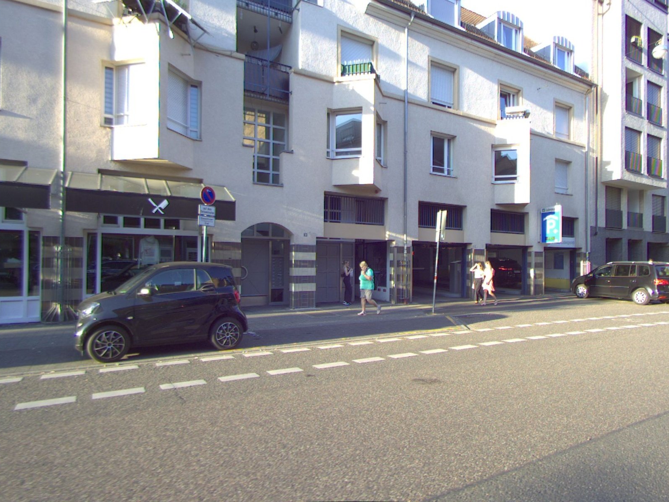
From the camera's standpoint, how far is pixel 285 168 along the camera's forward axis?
13.3 m

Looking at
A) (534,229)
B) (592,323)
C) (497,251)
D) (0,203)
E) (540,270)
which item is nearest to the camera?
(0,203)

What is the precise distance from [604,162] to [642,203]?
5.17m

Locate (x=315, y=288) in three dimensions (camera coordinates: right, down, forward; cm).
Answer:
(-71, 133, 1535)

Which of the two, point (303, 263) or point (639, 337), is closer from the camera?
point (639, 337)

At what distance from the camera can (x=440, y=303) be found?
14506mm

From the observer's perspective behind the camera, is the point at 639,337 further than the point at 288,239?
No

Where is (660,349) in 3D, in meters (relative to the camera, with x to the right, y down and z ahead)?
(5.63, 1.63, 6.79)

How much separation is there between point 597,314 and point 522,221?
26.4 ft

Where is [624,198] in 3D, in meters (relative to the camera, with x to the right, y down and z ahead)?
(17.91, -3.14, 24.48)

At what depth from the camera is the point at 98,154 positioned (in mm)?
10952

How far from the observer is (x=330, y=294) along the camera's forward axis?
51.3ft

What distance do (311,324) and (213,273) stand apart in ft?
10.4

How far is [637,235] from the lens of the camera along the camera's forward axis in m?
23.6

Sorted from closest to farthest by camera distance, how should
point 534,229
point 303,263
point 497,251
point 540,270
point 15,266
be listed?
point 15,266
point 303,263
point 534,229
point 540,270
point 497,251

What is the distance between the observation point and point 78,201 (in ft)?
31.5

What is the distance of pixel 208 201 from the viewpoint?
9839 mm

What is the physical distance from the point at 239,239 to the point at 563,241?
16.3 metres

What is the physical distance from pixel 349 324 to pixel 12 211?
8.59 metres

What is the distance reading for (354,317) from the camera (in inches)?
451

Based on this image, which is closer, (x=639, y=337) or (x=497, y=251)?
(x=639, y=337)

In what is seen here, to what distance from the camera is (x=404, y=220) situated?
1544cm

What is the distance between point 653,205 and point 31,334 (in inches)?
1213
